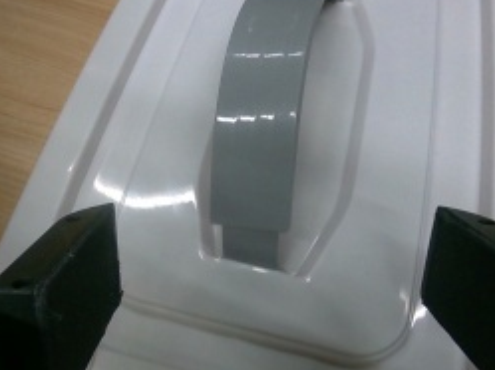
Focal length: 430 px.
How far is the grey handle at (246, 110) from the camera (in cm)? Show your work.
True span ≈ 2.3 cm
Endpoints: (216, 104), (296, 122)
Span in pixels = √((296 - 216)² + (122 - 104)²) = 82 px
Depth = focal length × true span / span in pixels = 430 × 2.3 / 82 = 12.1 cm
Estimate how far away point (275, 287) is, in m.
0.142
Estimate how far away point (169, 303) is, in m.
0.142
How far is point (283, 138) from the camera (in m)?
0.120
